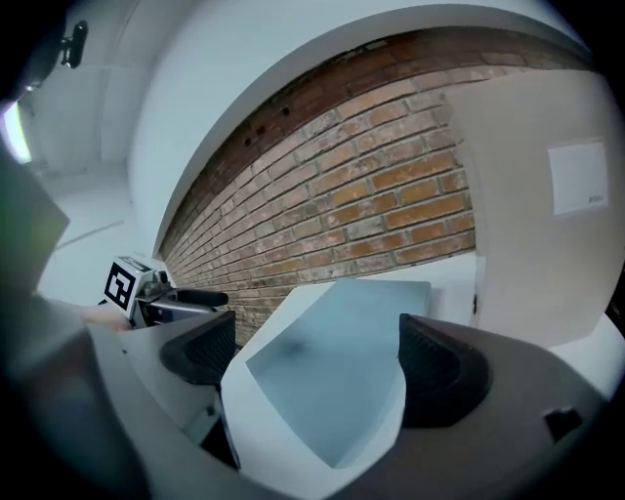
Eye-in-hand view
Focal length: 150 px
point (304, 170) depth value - 44.2 cm
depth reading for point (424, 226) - 36.0 cm
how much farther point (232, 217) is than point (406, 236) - 25.5 cm
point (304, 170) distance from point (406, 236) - 37.5 cm
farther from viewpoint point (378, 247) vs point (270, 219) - point (270, 219)
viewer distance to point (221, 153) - 54.8 cm
